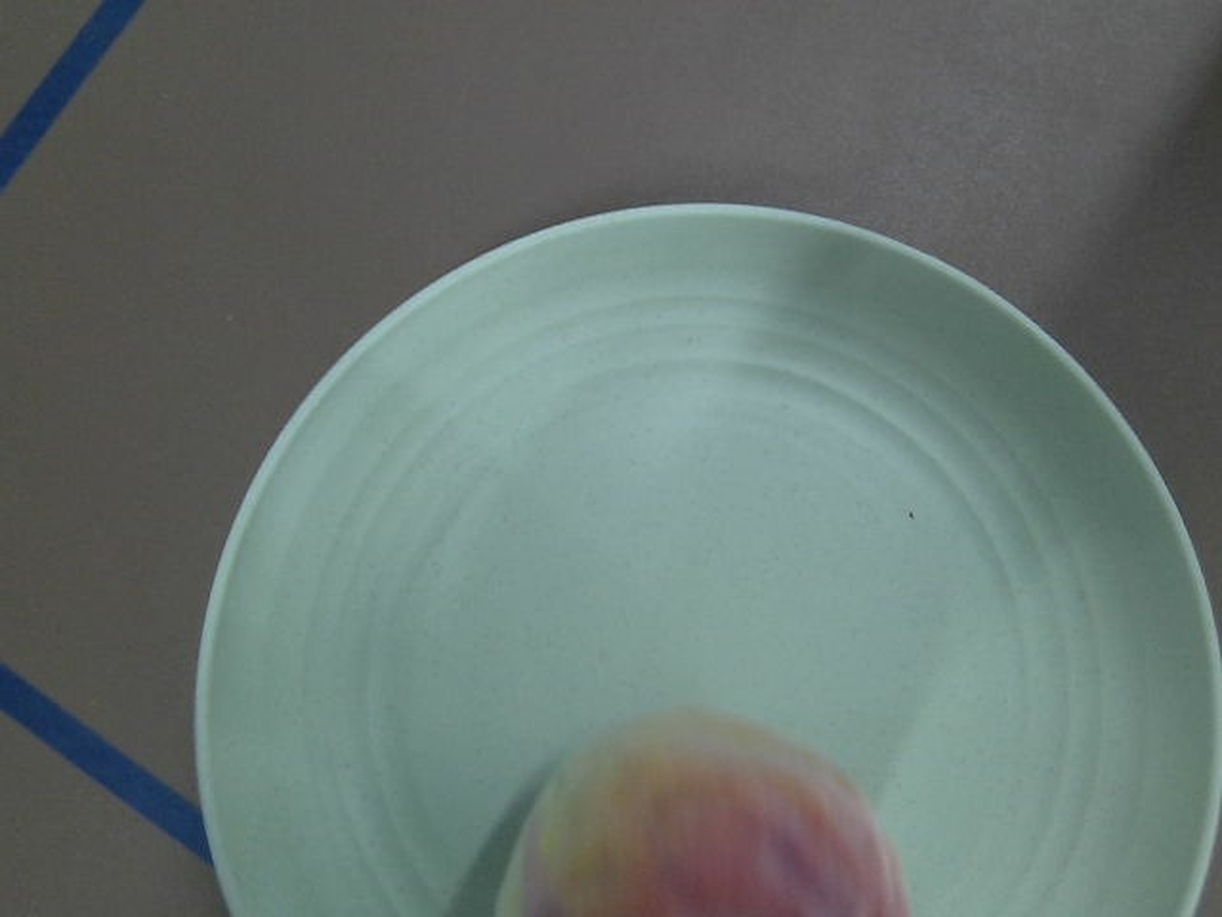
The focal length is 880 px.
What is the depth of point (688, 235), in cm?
20.7
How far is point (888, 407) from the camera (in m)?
0.220
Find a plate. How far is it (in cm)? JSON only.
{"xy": [739, 459], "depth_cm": 22.2}
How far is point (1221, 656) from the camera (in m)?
0.194
